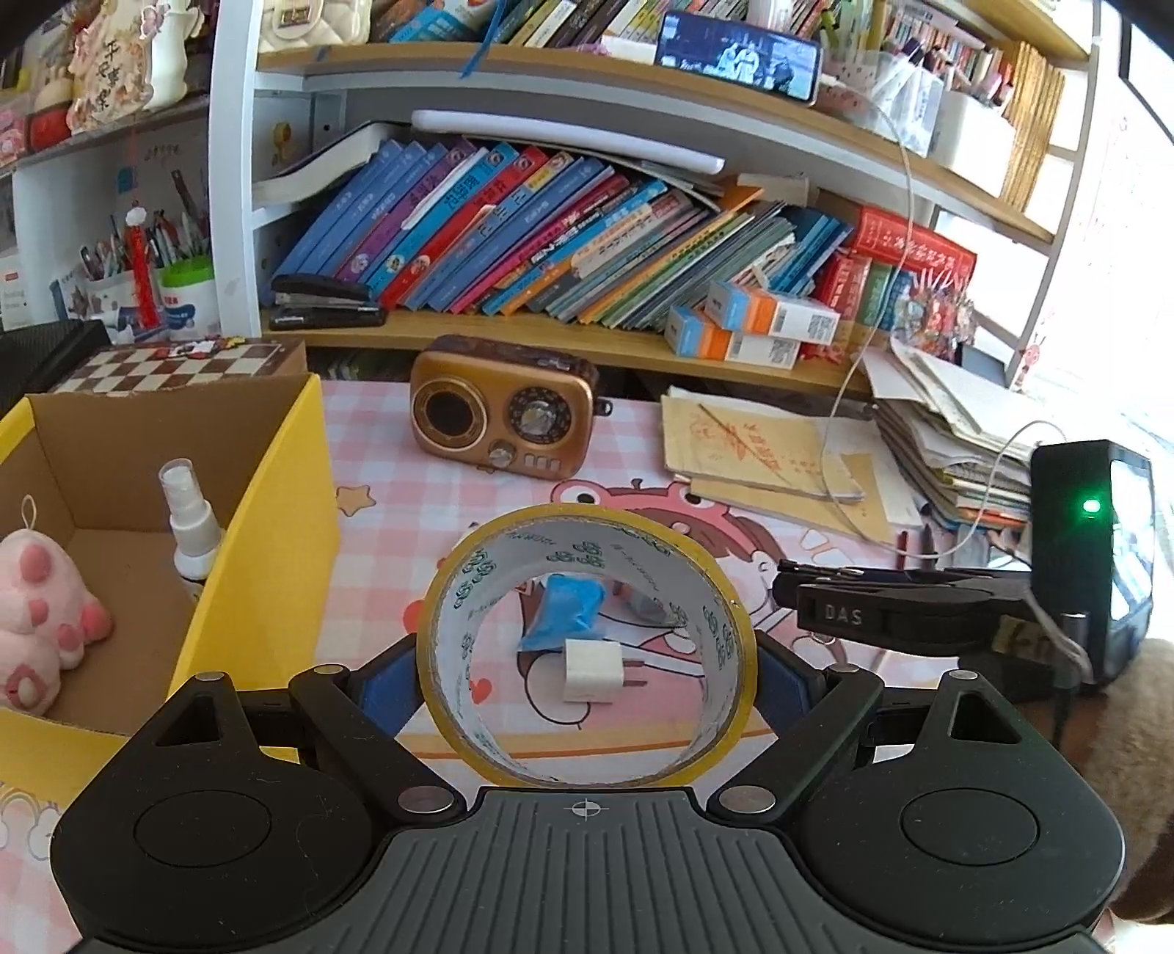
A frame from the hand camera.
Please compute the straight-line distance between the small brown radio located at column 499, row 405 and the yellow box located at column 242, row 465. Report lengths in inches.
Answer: Best guess: 7.2 in.
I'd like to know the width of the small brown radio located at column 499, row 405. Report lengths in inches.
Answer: Around 3.6 in across.
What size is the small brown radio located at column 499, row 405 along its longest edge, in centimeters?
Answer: I'd put the small brown radio located at column 499, row 405 at 13.4 cm.
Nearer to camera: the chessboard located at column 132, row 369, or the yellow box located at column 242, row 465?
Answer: The yellow box is the nearer one.
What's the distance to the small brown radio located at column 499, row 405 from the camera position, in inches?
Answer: 15.0 in, roughly.
